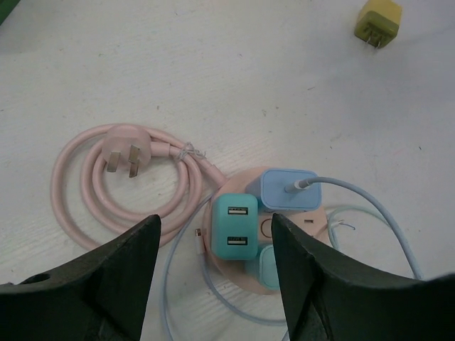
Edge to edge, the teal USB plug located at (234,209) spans 1.1 inches.
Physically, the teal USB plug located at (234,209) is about 1.6 inches in length.
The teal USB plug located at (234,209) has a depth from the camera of 6.7 inches.
